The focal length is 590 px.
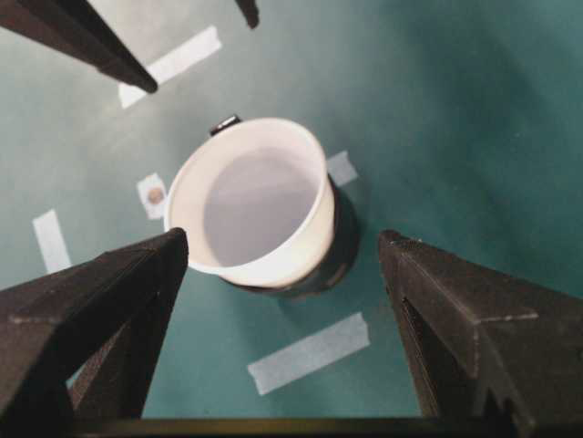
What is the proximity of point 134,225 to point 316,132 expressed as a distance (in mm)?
130

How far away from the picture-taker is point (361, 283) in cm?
33.0

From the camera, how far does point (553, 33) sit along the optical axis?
328 mm

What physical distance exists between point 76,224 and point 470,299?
340 millimetres

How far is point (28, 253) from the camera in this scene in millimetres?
399

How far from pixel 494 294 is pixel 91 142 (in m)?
0.35

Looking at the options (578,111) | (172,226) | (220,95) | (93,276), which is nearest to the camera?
(93,276)

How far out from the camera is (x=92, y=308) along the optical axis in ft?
0.32

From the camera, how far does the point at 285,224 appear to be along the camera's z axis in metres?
0.27

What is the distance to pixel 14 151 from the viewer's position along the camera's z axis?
42.0 centimetres

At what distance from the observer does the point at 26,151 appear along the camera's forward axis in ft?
1.37

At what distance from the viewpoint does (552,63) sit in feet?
1.07

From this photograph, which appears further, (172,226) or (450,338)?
(172,226)

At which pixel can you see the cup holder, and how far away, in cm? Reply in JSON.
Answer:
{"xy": [339, 241], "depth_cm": 29.4}

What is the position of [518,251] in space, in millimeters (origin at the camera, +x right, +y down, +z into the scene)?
(121, 12, 310)

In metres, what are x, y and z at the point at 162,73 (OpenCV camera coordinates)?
(-0.084, -0.103, 0.397)

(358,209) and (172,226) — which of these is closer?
(172,226)

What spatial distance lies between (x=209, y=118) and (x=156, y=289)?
0.26m
